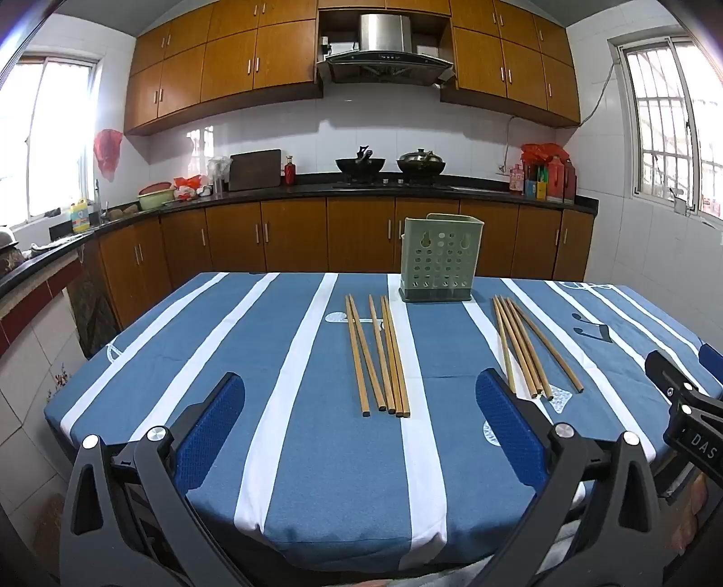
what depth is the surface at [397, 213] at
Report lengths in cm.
153.0 cm
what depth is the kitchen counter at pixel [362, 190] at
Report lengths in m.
1.475 m
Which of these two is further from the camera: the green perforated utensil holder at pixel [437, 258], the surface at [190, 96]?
The surface at [190, 96]
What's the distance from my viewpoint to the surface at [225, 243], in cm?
156.6 cm
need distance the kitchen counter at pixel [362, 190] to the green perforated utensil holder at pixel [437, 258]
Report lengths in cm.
115.0 cm
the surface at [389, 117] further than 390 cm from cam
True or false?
False
